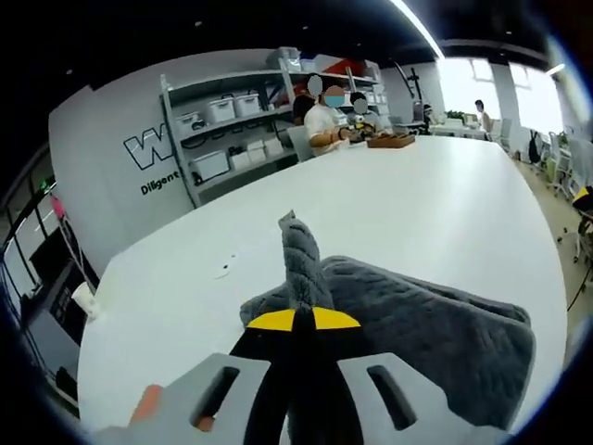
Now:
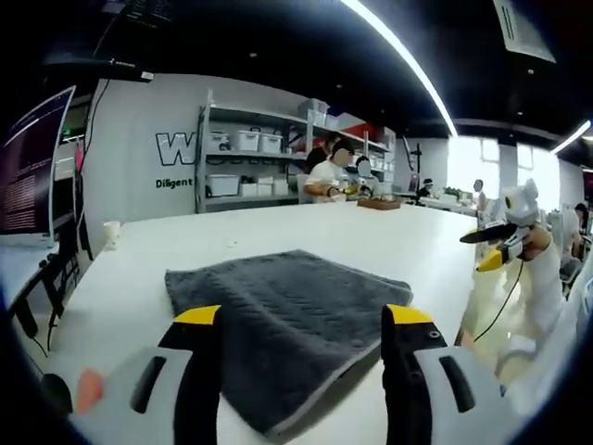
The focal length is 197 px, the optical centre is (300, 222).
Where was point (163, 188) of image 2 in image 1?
[150, 192]
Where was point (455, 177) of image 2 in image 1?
[452, 100]
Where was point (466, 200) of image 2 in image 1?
[473, 123]
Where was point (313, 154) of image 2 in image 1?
[298, 103]
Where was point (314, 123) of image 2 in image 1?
[290, 71]
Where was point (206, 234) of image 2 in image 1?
[188, 254]
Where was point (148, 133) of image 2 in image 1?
[115, 143]
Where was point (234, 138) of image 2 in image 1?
[207, 113]
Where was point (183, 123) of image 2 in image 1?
[148, 119]
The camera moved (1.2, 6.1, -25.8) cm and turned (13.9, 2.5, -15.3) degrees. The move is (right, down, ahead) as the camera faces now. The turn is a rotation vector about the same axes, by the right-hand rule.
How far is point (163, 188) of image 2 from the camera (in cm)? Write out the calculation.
Match in image 1: (150, 192)
Lens distortion: too large to triangulate
Depth by eye ≈ 211.2 cm
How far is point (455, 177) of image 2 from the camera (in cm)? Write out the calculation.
Match in image 1: (452, 100)
Lens distortion: too large to triangulate
Depth by eye ≈ 431.2 cm
